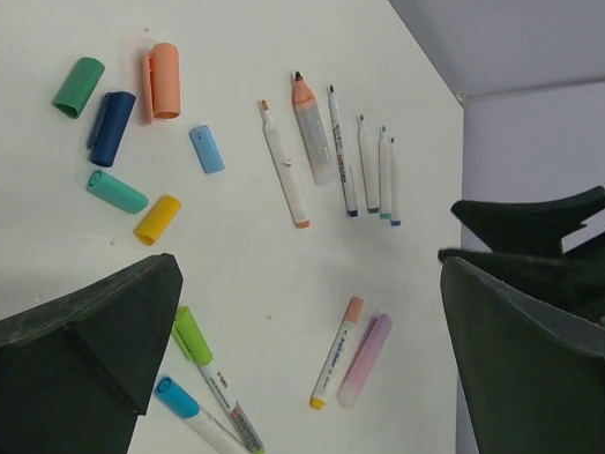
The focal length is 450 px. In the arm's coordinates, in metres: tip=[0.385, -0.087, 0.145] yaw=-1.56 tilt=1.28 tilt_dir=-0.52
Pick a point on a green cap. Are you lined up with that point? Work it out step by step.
Green cap: pixel (187, 334)
Where the gripper would land if it went straight down: (70, 258)
Offset right in the image ≈ 0.072 m
Offset up in the image ≈ -0.047 m
Image right, in the arm's axes = (cos(yaw), sin(yaw)) = (cos(-1.56), sin(-1.56)) = (0.011, -1.000)
Image up, in the arm's axes = (-sin(yaw), cos(yaw)) = (1.000, 0.011)
Move = offset right * image right + offset up * image up = 0.072 * (0.011, -1.000) + (-0.047) * (1.000, 0.011) = (-0.046, -0.073) m
Target = tip + move = (0.385, -0.087) + (-0.046, -0.073) = (0.339, -0.160) m
Distance to move = sqrt((-0.046)^2 + (-0.073)^2) = 0.086 m
Lined up (within 0.02 m)? 0.086 >= 0.02, so no
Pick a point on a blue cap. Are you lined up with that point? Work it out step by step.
Blue cap: pixel (170, 392)
Where the gripper would land if it went straight down: (70, 258)
Offset right in the image ≈ 0.060 m
Offset up in the image ≈ -0.079 m
Image right, in the arm's axes = (cos(yaw), sin(yaw)) = (cos(-1.56), sin(-1.56)) = (0.011, -1.000)
Image up, in the arm's axes = (-sin(yaw), cos(yaw)) = (1.000, 0.011)
Move = offset right * image right + offset up * image up = 0.060 * (0.011, -1.000) + (-0.079) * (1.000, 0.011) = (-0.078, -0.061) m
Target = tip + move = (0.385, -0.087) + (-0.078, -0.061) = (0.307, -0.148) m
Distance to move = sqrt((-0.078)^2 + (-0.061)^2) = 0.099 m
Lined up (within 0.02 m)? 0.099 >= 0.02, so no
